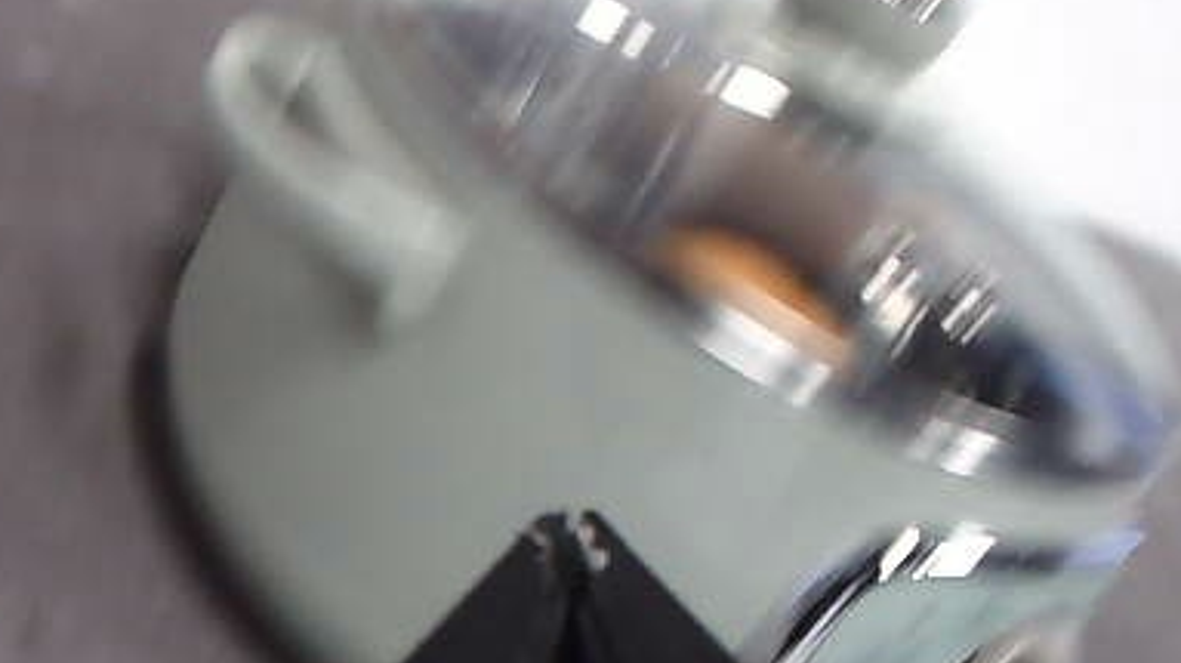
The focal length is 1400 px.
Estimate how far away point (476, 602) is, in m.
0.109
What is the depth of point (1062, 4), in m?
0.981
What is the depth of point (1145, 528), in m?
0.661
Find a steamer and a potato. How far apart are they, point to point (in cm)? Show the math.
Steamer: pixel (578, 461), depth ≈ 26.9 cm
Potato: pixel (747, 266), depth ≈ 39.6 cm
Gap in the image plane ≈ 6.2 cm
Depth gap = 39.6 - 26.9 = 12.7 cm
Straight-line distance = √(gap in the image plane² + depth gap²) = √(6.2² + 12.7²) = 14.1 cm
